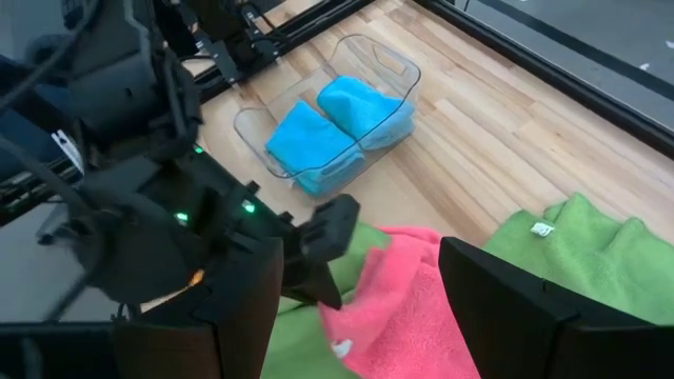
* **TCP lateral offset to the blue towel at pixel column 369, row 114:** 4.3 centimeters to the right
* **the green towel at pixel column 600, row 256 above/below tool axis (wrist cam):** 14.5 centimeters down
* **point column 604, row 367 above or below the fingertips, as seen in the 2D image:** below
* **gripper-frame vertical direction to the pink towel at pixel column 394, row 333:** down
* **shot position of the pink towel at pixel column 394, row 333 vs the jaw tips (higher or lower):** lower
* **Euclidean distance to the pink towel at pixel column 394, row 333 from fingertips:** 31.5 centimeters
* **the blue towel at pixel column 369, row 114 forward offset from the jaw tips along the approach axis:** 43.3 centimeters
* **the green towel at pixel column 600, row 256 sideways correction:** 28.8 centimeters to the right
